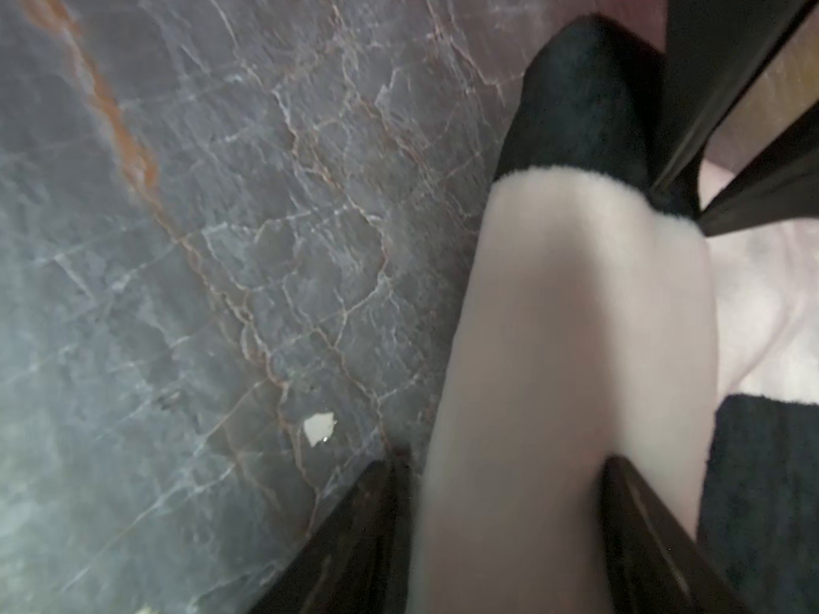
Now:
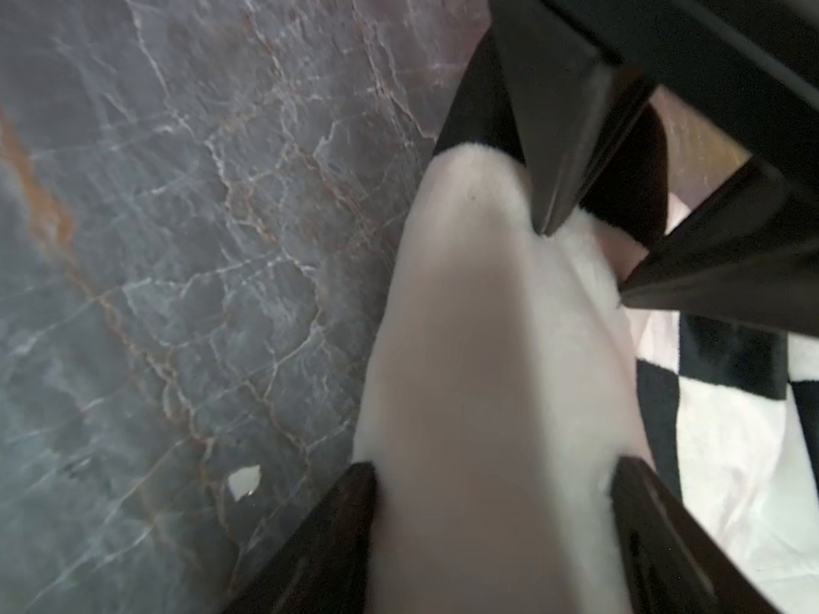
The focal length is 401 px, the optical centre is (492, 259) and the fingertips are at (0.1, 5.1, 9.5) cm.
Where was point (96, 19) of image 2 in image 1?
out of view
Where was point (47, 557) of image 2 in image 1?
[146, 482]
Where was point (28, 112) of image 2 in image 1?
[116, 64]
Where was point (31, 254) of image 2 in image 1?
[123, 197]
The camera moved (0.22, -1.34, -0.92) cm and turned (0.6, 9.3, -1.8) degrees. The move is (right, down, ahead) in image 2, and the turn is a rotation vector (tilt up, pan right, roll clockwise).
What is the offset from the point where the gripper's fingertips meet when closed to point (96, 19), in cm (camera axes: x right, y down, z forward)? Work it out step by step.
Match in image 1: out of view, so can't triangulate
Depth ≈ 9.1 cm
Right of the camera ≈ -9.0 cm
Down from the camera ≈ -5.1 cm
Offset = (right, down, depth) - fingertips = (-9.0, -5.1, 9.1) - (0.1, 5.1, 9.5) = (-9.1, -10.2, -0.4) cm
Would the fingertips close on that exact spot? no
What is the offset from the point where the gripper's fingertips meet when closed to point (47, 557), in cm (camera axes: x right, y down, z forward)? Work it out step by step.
Match in image 1: (146, 482)
Lens distortion: small
Corrected for the turn = (146, 482) rotated by (-0.6, -9.3, 1.8) degrees = (1, 515)
Parallax in x = 1 - 47 = -46 px
Pixels from centre = 1 - 492 = -491 px
Depth = (focal length · move right - pixels from centre · move ahead) / parallax = (401 · 0.22 - (-491) · (-0.92)) / (-46) = (88.22 - 451.72) / (-46) = -363.5 / (-46) = 7.9 cm
Right of the camera ≈ -8.8 cm
Down from the camera ≈ 5.5 cm
Offset = (right, down, depth) - fingertips = (-8.8, 5.5, 7.9) - (0.1, 5.1, 9.5) = (-8.9, 0.4, -1.6) cm
Would the fingertips close on that exact spot? no
